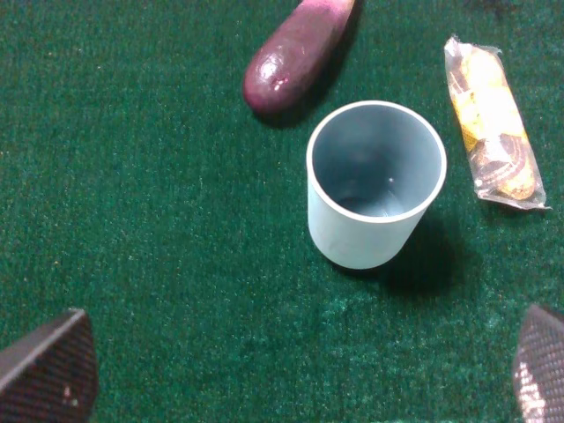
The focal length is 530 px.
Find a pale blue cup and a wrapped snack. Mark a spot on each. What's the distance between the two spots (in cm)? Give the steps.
Pale blue cup: at (374, 180), depth ≈ 36.5 cm
Wrapped snack: at (491, 123), depth ≈ 36.9 cm
Difference in the image plane ≈ 8.9 cm
Depth difference = 36.9 − 36.5 = 0.4 cm
Straight-line distance = √(difference in the image plane² + depth difference²) = √(8.9² + 0.4²) = 8.9 cm
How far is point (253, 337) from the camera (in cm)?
34.9
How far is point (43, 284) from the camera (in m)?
0.367
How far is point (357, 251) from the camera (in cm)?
31.8
